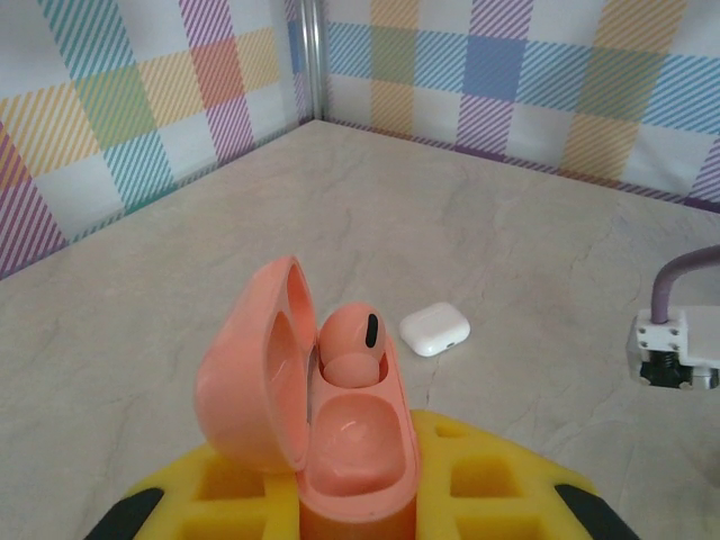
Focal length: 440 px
Across the image, toward the white case at x=439, y=326, which way does the lid at x=251, y=383 need to go? Left or right? -> right
In this gripper camera view, is the white case at x=439, y=326 narrow enough to fit between fingers that open to 10cm? Answer yes or no. -> yes
Compared to the metal corner post at x=316, y=47, is the white case at x=439, y=326 down or up on screen? -> down
To get to the lid at x=251, y=383, which way along the depth axis does the metal corner post at x=316, y=47 move, closer to the camera or farther from it? -> closer
